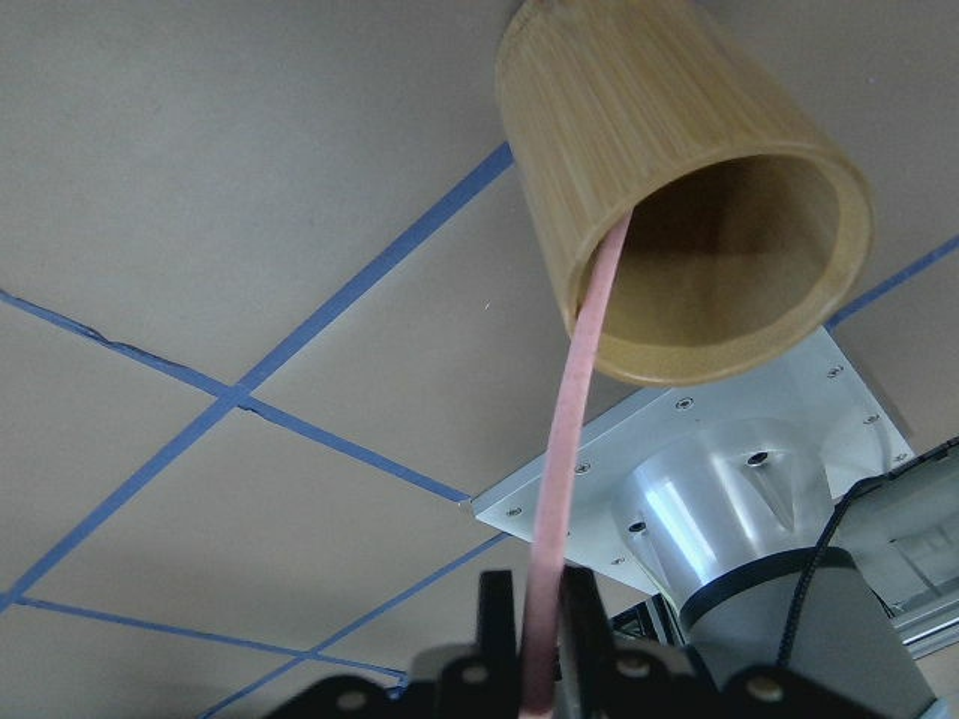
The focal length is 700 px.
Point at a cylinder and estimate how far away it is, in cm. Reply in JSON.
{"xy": [634, 108], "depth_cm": 18.4}
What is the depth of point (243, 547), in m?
0.468
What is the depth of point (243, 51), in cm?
24.1
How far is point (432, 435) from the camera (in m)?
0.421
